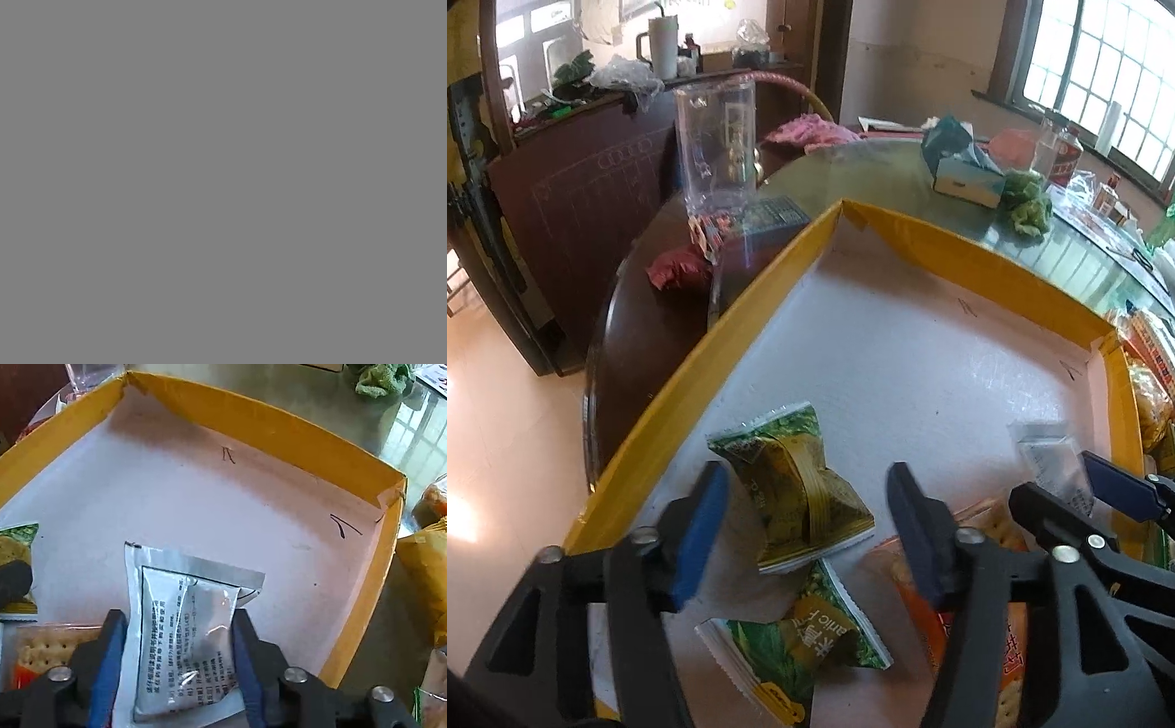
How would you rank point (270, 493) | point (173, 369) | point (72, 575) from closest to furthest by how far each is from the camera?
point (72, 575)
point (270, 493)
point (173, 369)

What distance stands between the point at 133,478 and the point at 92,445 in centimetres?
5.6

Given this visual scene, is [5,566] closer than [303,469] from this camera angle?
Yes

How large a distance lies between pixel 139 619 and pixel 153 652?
0.047 feet

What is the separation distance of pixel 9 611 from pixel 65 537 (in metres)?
0.06

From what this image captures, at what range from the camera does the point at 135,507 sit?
0.19m

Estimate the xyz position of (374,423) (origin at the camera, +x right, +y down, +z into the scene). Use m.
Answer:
(0.159, -0.122, 0.265)

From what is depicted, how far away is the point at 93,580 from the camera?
0.517ft

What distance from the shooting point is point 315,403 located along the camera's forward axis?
275mm

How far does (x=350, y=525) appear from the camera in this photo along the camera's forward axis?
18.1 centimetres

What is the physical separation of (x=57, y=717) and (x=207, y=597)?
0.08 meters

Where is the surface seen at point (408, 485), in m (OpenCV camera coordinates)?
(0.162, -0.050, 0.222)

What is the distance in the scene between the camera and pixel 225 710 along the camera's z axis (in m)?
0.12

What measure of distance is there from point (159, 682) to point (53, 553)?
112 mm

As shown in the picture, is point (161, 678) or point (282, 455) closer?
point (161, 678)

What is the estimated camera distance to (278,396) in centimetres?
27.9

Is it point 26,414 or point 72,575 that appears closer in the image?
point 72,575

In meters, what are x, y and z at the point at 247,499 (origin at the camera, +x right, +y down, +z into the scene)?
(0.015, -0.029, 0.190)

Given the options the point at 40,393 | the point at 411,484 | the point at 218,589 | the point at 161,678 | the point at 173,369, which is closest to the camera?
the point at 161,678

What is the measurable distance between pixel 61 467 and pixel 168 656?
17.2cm

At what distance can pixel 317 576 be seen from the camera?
0.534 ft

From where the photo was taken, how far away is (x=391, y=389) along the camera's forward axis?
0.936ft

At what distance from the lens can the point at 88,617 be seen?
0.14 meters
